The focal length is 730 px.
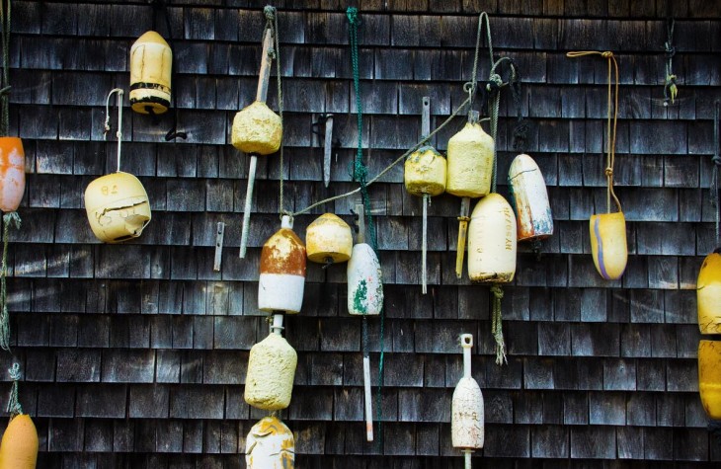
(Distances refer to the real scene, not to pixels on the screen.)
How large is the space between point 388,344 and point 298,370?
451 mm

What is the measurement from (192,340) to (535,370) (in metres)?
1.67

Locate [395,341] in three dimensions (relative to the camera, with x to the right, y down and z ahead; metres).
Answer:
(0.17, 0.52, 3.55)

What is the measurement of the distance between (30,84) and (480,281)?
239 cm

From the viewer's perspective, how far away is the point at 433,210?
3.62 metres

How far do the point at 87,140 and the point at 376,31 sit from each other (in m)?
1.53

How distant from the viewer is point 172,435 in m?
3.51

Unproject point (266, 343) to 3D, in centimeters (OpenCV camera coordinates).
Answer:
(-42, 49, 328)

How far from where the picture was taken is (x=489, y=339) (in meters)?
3.57

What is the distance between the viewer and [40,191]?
11.7 feet

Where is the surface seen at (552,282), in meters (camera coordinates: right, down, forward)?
(0.94, 0.24, 3.60)

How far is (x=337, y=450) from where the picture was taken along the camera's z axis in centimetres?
351

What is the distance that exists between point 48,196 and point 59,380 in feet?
2.90

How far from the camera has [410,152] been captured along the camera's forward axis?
357cm

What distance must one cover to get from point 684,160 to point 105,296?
293 centimetres

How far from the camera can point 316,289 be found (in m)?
3.57

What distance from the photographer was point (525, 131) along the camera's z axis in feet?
11.8

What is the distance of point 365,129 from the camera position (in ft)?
12.0
